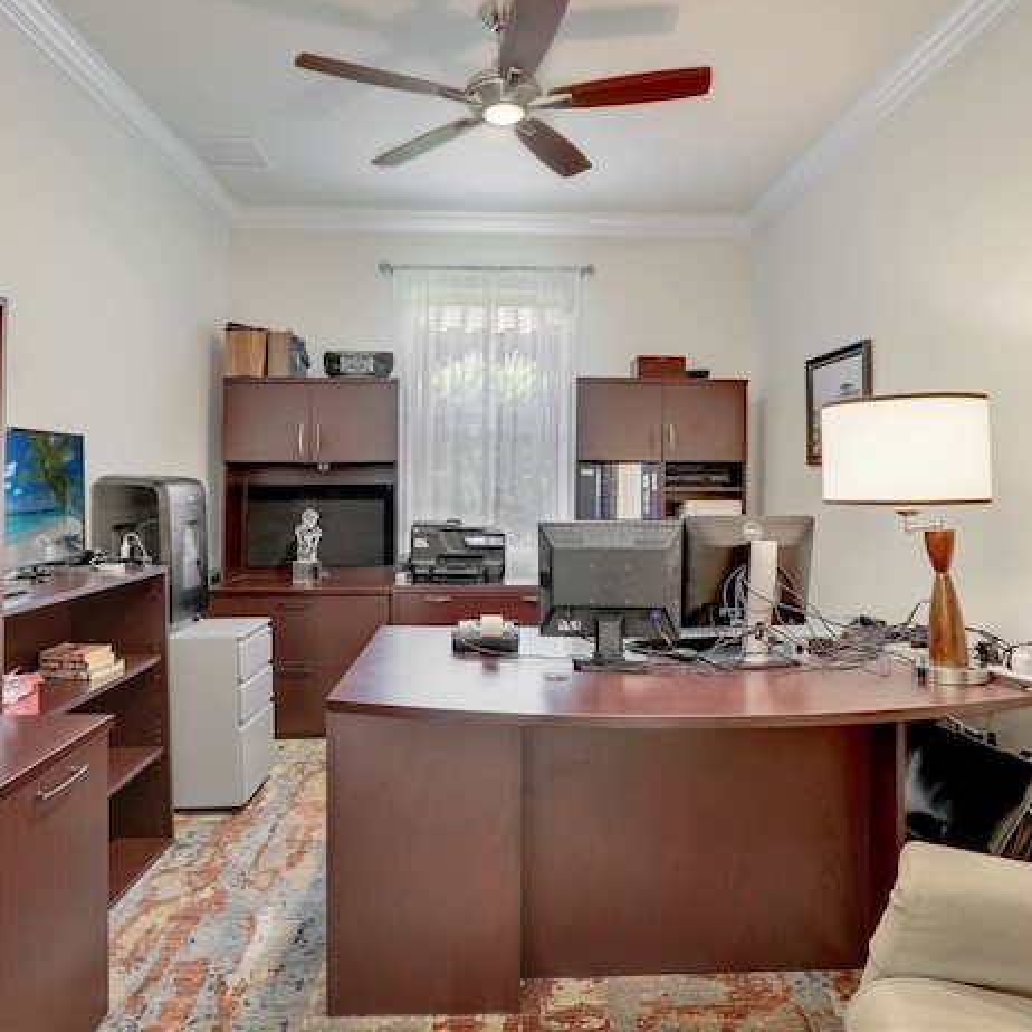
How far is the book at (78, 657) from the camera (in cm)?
228.1
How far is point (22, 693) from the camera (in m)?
2.002
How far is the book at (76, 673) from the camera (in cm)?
225.6
